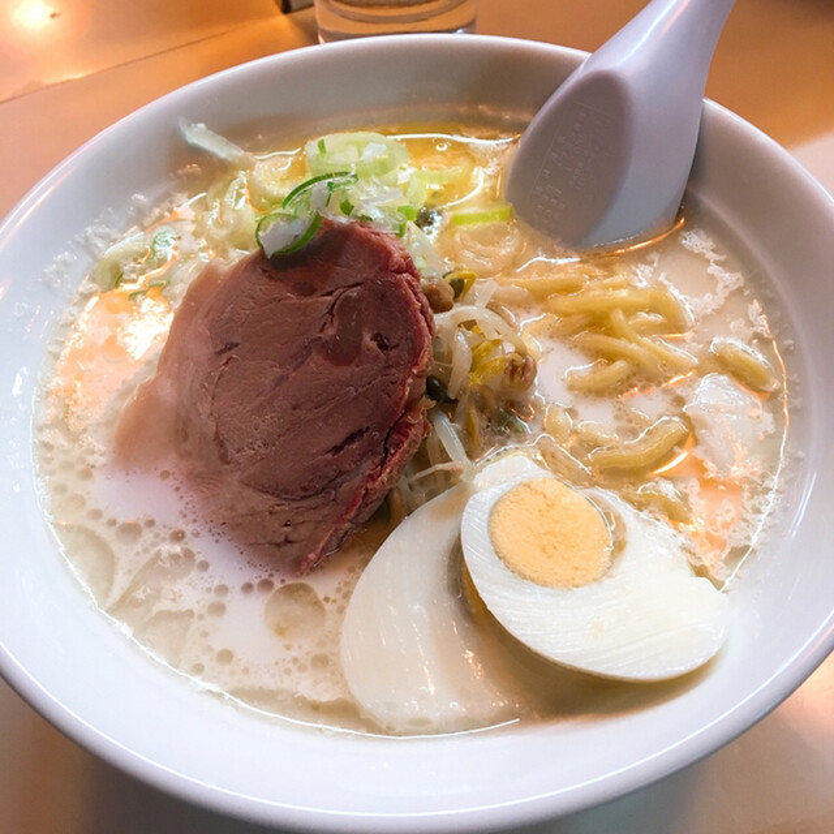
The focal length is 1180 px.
Input: depth from camera for the egg white
Use cm.
Output: That's 22.5 cm.
Input: Distance from the egg white at (605, 609) to the egg yolk at (550, 534) in cm?
Output: Straight line: 1.9 cm.
Input: Determine the additional camera distance of the point at (648, 137) over the point at (145, 692). Use cm.
Output: by 5.3 cm
Input: depth of the egg yolk
Use cm.
Output: Somewhere near 23.5 cm.
Input: Depth of the point at (825, 435) from the viewer in cm?
Output: 25.6 cm.
Input: Less than 20 cm from the camera: is that where the point at (749, 511) is? Yes or no?
Output: No.
